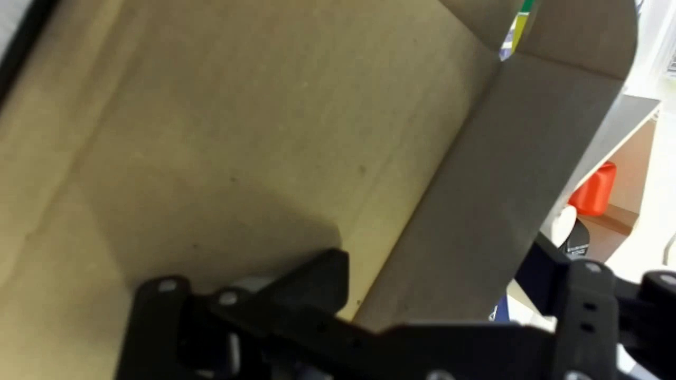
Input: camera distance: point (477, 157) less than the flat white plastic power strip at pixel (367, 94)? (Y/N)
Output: I can't spot any flat white plastic power strip.
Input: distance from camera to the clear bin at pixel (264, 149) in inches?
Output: I can't find the clear bin in this picture.
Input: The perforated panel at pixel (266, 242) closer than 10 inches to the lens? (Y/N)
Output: The camera can't see the perforated panel from here.
